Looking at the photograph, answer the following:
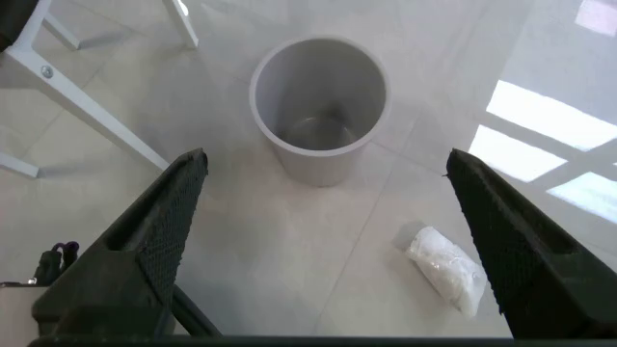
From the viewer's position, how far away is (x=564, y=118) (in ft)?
2.773

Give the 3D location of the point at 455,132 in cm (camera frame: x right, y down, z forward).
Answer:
(40.9, -11.3, 84.7)

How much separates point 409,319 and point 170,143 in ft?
2.499

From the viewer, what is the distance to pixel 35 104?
93.9 cm

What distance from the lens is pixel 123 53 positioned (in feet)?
3.228

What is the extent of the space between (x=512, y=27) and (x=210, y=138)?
3.218 feet

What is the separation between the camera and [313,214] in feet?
2.585

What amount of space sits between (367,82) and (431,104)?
11.60 inches

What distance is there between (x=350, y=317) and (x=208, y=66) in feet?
2.647

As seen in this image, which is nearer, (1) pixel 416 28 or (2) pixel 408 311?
(2) pixel 408 311

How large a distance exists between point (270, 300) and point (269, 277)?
0.052 m

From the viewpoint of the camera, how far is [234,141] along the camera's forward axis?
863mm

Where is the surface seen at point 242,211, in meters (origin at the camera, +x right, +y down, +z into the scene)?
(-0.163, 0.096, 0.797)

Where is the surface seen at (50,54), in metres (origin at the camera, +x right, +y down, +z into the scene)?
(-0.837, -0.392, 1.004)

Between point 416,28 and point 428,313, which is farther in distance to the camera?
point 416,28

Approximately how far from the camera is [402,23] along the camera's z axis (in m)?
0.975

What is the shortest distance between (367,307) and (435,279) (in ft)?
0.559

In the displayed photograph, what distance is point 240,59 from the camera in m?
0.951

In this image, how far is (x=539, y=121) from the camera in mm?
846

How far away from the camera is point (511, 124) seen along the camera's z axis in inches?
33.34
